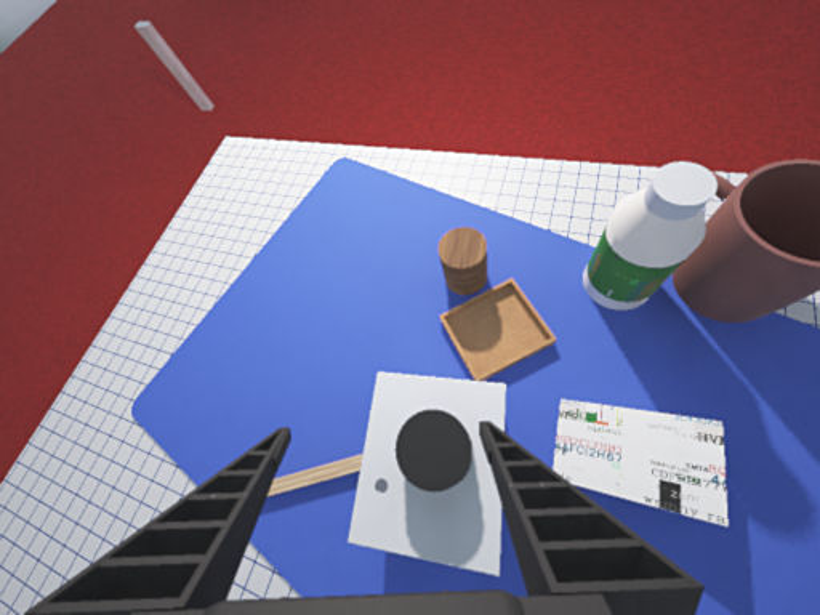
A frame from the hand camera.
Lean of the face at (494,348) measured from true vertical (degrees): 90
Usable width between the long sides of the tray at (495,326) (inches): 2.3
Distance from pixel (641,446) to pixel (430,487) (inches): 5.9
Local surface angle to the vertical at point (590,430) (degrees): 67
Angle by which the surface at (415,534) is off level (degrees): 0
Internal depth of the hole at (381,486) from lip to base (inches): 0.2
